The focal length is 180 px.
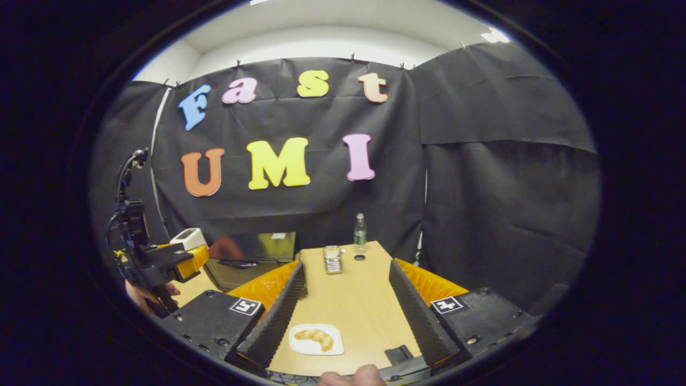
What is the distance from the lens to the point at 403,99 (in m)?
0.990

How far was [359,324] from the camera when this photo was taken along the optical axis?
0.366 m

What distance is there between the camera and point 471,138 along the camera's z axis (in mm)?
664

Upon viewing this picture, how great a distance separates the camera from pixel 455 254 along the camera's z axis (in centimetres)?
80.1

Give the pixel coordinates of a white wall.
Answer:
(322,47)

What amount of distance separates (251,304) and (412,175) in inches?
44.08

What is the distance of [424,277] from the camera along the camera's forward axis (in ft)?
0.336

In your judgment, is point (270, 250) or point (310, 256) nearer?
point (270, 250)

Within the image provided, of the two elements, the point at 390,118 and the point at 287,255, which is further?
the point at 390,118

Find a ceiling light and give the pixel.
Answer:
[497,35]

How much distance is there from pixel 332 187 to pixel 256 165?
1.464 feet

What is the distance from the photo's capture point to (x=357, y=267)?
674mm

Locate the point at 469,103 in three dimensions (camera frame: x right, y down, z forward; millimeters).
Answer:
(676, -576, 603)

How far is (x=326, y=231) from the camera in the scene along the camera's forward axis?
3.171ft

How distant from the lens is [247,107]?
2.445 ft

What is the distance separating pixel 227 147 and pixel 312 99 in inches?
22.90

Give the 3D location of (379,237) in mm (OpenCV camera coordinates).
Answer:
(221, 296, 1053)

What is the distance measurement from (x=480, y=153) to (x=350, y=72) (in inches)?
39.81

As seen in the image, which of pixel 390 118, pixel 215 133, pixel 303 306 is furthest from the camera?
pixel 390 118
